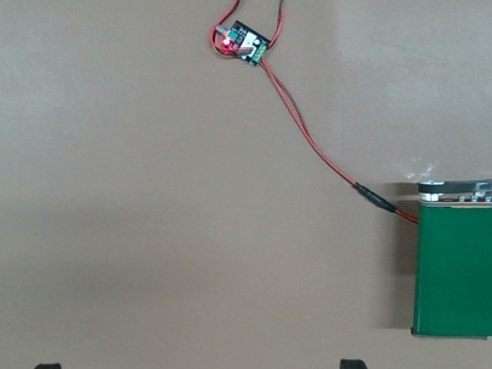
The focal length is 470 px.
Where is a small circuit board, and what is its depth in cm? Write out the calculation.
Pixel: (252, 45)
Endpoints: (225, 31), (263, 54)
Apparent size = √((263 − 225)² + (54 − 31)²) = 44 px
Real size ≈ 5.3 cm
Distance = focal length × real size ÷ apparent size = 470 × 5.3 ÷ 44 = 56.6 cm
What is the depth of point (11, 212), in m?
0.613
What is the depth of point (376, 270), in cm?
59.5
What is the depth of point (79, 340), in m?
0.633
